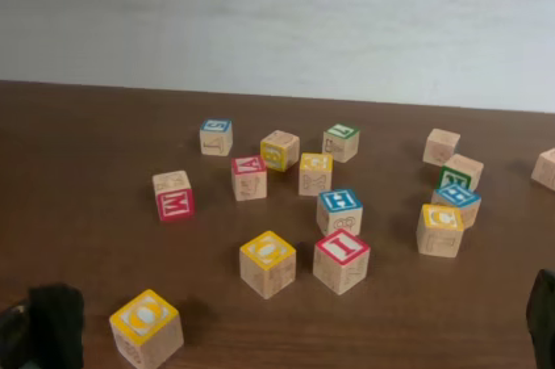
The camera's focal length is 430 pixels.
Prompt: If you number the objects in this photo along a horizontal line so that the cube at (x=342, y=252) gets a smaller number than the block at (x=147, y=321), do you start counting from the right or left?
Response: right

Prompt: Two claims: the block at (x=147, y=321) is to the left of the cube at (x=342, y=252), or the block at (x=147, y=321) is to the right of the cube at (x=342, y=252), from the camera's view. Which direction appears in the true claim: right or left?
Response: left

